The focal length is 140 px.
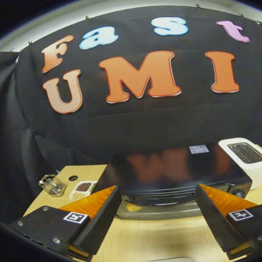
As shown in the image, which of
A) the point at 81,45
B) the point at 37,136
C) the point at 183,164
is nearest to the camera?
the point at 183,164

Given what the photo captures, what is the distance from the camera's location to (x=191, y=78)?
0.62 m

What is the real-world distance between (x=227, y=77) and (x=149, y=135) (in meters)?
0.56

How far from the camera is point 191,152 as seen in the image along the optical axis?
0.41 meters

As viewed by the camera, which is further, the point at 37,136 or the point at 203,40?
the point at 37,136

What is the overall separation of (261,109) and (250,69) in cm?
28.6

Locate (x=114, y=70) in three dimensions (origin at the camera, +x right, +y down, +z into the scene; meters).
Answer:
(-0.097, -0.356, 0.687)

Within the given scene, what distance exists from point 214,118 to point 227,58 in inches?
15.25

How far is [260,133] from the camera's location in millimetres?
623

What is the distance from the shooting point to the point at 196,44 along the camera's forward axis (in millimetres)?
545

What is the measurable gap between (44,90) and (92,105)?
0.41m

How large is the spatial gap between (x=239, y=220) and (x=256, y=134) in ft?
2.95

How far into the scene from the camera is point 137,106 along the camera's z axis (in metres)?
0.74

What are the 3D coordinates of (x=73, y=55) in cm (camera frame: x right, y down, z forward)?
(-36.3, -50.9, 69.7)

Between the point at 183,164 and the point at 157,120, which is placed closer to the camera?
the point at 183,164

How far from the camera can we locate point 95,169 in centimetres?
73.7

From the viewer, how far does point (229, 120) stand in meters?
0.65

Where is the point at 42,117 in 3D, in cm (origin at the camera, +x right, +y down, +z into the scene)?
(-65.3, -12.0, 91.2)

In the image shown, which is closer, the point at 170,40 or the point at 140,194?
the point at 140,194

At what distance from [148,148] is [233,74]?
2.224 feet

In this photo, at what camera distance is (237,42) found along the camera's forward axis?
0.47 meters

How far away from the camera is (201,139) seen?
2.390ft

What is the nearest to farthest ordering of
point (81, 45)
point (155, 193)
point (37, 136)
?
1. point (155, 193)
2. point (81, 45)
3. point (37, 136)
